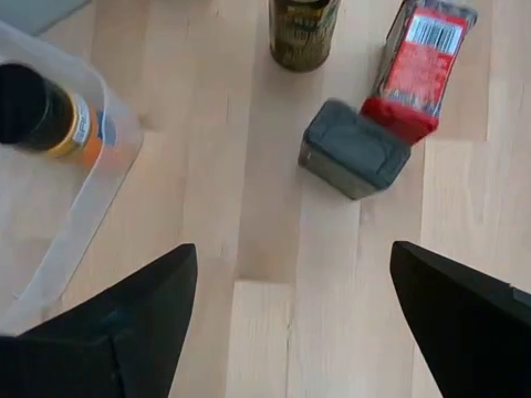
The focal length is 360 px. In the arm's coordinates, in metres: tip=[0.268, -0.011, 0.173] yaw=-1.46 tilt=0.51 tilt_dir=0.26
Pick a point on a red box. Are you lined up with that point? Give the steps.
Red box: at (424, 55)
Where the gripper would land: (290, 254)
Offset right in the image ~ 0.083 m
Offset up in the image ~ 0.123 m
Image right, in the arm's axes = (cos(yaw), sin(yaw)) = (cos(-1.46), sin(-1.46)) = (0.111, -0.994)
Image up, in the arm's axes = (-sin(yaw), cos(yaw)) = (0.994, 0.111)
Move = offset right * image right + offset up * image up = 0.083 * (0.111, -0.994) + 0.123 * (0.994, 0.111) = (0.131, -0.069) m
Goal = tip + move = (0.268, -0.011) + (0.131, -0.069) = (0.399, -0.080) m
Length of the move = sqrt(0.131**2 + (-0.069)**2) = 0.148 m
Lined up (within 0.02 m)? 0.148 >= 0.02, so no
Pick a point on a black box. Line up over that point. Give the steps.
Black box: at (355, 149)
Where the gripper would land: (290, 254)
Offset right in the image ~ 0.037 m
Offset up in the image ~ 0.060 m
Image right, in the arm's axes = (cos(yaw), sin(yaw)) = (cos(-1.46), sin(-1.46)) = (0.111, -0.994)
Image up, in the arm's axes = (-sin(yaw), cos(yaw)) = (0.994, 0.111)
Move = offset right * image right + offset up * image up = 0.037 * (0.111, -0.994) + 0.060 * (0.994, 0.111) = (0.064, -0.030) m
Goal = tip + move = (0.268, -0.011) + (0.064, -0.030) = (0.332, -0.041) m
Length of the move = sqrt(0.064**2 + (-0.030)**2) = 0.071 m
Lined up before moving (within 0.02 m)? 0.071 >= 0.02, so no
